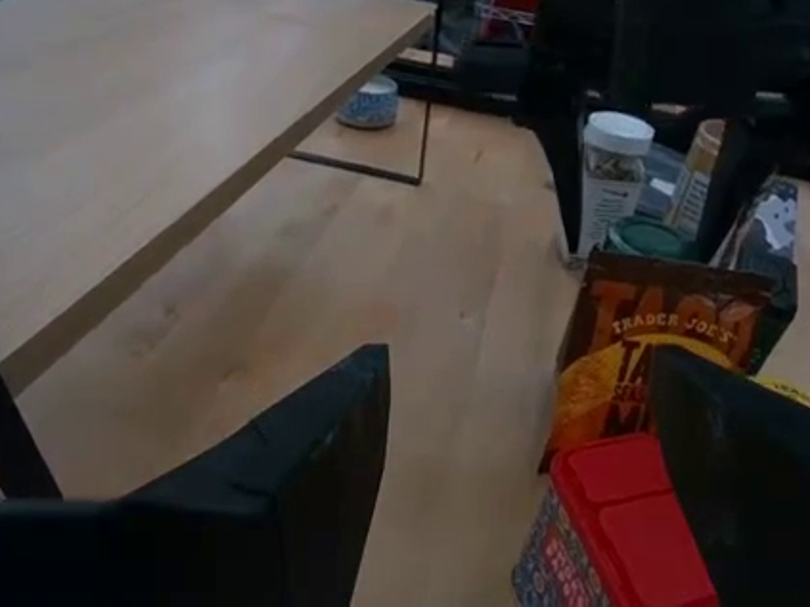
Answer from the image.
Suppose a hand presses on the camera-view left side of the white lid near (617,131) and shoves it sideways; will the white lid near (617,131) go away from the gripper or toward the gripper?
away from the gripper
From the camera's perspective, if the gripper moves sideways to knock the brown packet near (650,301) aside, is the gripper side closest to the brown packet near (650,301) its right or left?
right
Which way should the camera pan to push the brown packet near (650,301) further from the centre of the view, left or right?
left
